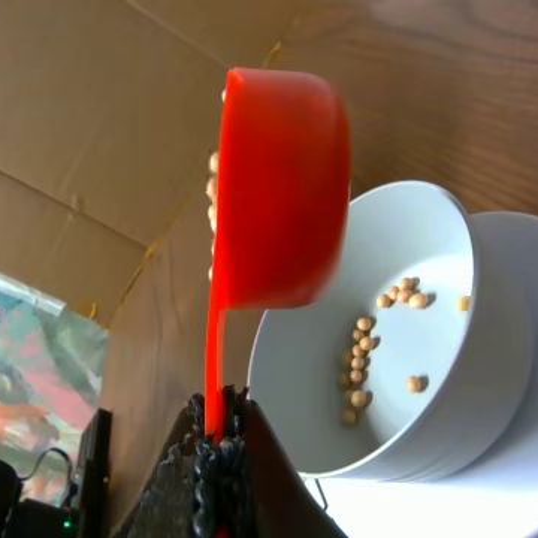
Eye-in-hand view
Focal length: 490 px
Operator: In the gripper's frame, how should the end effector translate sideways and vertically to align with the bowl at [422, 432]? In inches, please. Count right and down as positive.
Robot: (2.4, 1.1)
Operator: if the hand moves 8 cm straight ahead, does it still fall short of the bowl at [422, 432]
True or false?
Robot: false
